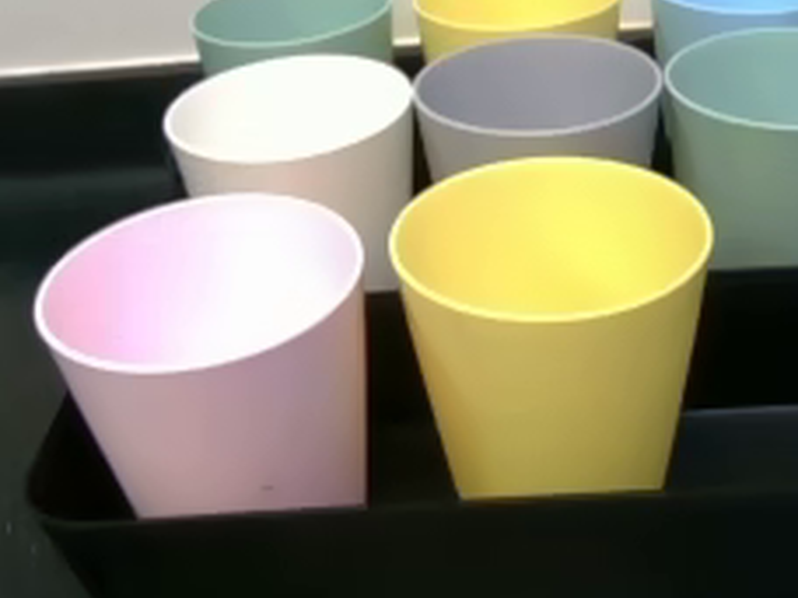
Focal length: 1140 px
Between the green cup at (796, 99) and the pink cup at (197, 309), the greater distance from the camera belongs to the green cup.
